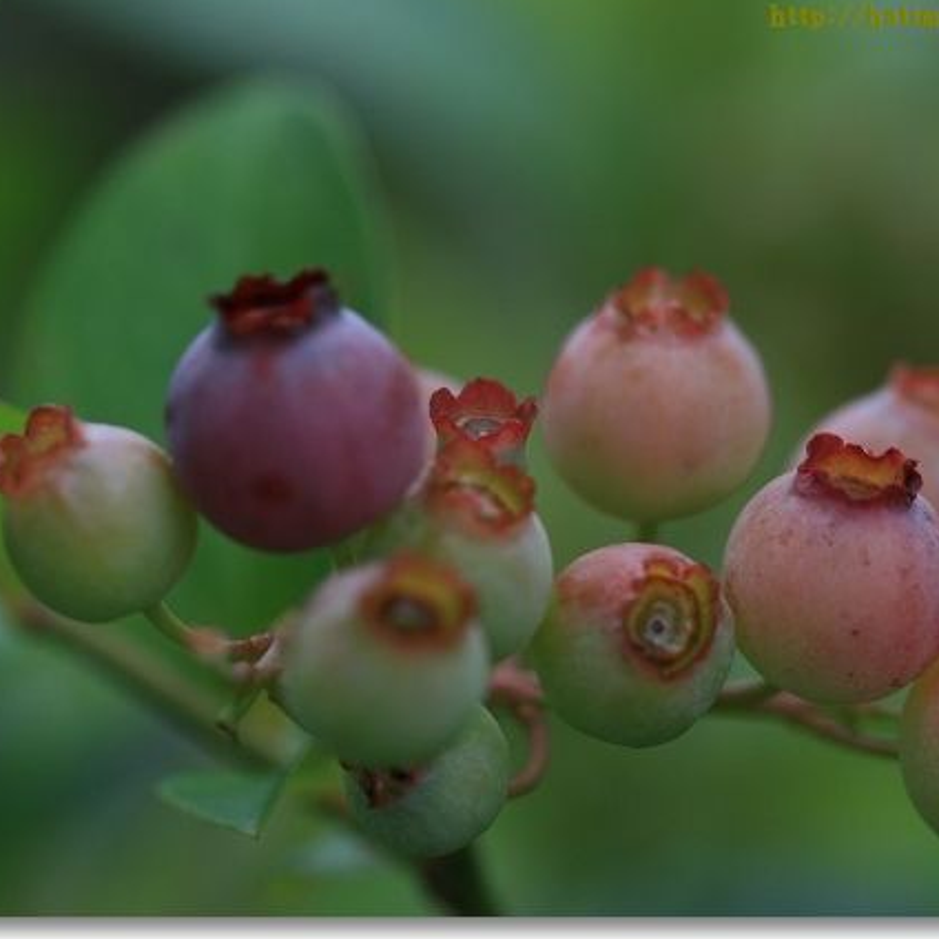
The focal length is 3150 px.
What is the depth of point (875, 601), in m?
0.159
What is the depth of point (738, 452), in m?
0.179
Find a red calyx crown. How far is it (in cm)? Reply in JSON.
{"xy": [275, 304], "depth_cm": 15.1}
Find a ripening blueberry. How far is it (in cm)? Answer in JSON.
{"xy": [293, 417], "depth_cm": 14.9}
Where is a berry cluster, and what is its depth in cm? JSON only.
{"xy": [621, 607], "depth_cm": 15.7}
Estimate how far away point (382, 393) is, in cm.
15.0
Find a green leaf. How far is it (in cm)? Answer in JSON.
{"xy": [193, 253], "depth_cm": 21.3}
